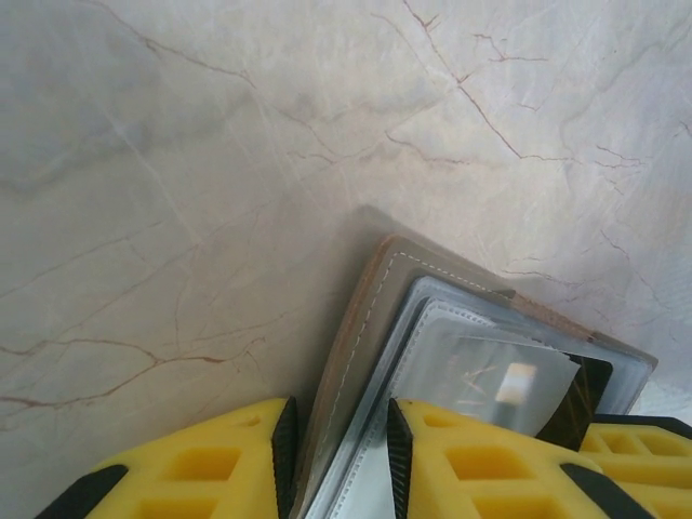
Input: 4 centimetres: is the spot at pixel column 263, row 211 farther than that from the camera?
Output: Yep.
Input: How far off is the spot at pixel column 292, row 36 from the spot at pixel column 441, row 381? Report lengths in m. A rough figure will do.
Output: Approximately 0.08 metres.
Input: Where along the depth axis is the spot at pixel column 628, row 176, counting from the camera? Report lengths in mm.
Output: Approximately 144 millimetres.
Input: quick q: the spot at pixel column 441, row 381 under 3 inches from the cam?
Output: Nope.
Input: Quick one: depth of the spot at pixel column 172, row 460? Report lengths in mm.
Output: Approximately 65 millimetres.
